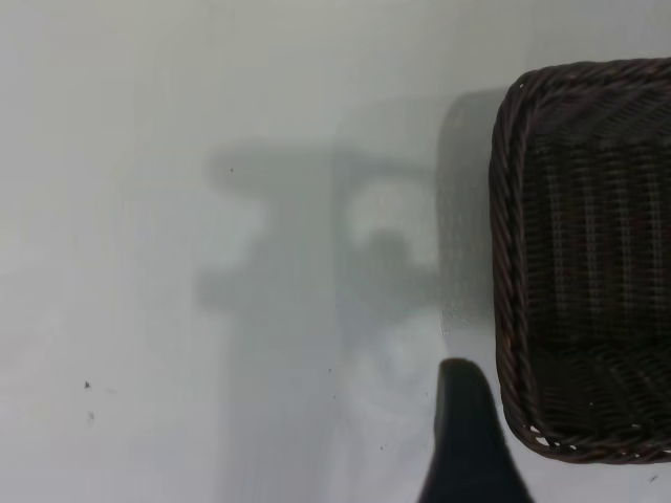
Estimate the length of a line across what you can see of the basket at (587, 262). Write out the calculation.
True size ≈ 19.7 cm
Opposite edges: (579, 62), (579, 462)
Apparent size = 462 - 62 = 400 px
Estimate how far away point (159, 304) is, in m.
0.41
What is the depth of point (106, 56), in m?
0.41
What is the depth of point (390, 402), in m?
0.42
